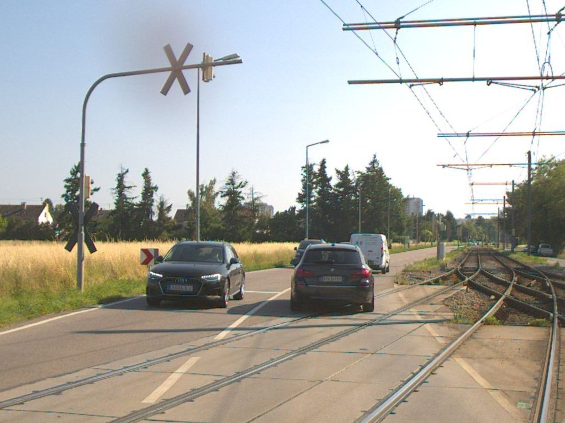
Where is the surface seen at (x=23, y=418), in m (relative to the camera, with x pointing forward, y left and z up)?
(7.74, 2.23, -1.70)

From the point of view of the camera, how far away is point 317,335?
568 inches

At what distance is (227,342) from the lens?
13.5 meters

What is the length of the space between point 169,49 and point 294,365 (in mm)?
12707

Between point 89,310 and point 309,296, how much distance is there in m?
4.52

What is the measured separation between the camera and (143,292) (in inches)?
970

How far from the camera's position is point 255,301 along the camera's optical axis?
2205cm

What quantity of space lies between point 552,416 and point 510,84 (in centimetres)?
1775

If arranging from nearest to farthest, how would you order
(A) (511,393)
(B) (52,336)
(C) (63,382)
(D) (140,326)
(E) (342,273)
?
(A) (511,393) → (C) (63,382) → (B) (52,336) → (D) (140,326) → (E) (342,273)

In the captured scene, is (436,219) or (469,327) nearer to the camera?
(469,327)

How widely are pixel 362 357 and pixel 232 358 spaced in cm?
171

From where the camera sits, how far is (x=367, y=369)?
1064cm

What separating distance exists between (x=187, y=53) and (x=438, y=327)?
9844mm

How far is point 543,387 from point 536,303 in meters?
16.3

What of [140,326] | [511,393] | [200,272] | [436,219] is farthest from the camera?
[436,219]

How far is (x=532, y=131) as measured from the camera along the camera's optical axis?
49.2m

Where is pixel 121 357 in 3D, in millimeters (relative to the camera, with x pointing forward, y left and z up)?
(11684, 2092, -1811)

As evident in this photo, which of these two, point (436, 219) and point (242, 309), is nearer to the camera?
point (242, 309)

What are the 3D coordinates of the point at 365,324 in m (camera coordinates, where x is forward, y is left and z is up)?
(16.67, -1.57, -2.02)

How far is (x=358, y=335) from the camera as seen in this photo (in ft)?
47.9

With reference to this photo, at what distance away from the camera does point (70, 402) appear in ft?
27.8

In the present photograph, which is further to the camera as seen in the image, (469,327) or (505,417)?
(469,327)

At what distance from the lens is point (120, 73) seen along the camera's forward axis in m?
22.3
